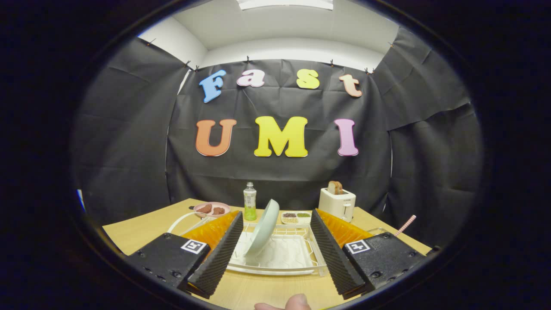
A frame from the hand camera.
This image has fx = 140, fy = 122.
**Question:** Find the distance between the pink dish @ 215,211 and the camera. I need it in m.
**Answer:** Estimated at 0.606 meters.

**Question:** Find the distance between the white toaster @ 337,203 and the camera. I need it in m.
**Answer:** Estimated at 0.520 meters.

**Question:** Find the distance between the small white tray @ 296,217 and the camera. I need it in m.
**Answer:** Estimated at 0.620 meters.

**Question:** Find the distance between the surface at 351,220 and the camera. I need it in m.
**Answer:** Estimated at 0.543 meters.

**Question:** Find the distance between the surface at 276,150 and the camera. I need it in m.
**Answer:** Estimated at 0.851 meters.

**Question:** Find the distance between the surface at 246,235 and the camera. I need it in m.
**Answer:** Estimated at 0.422 meters.

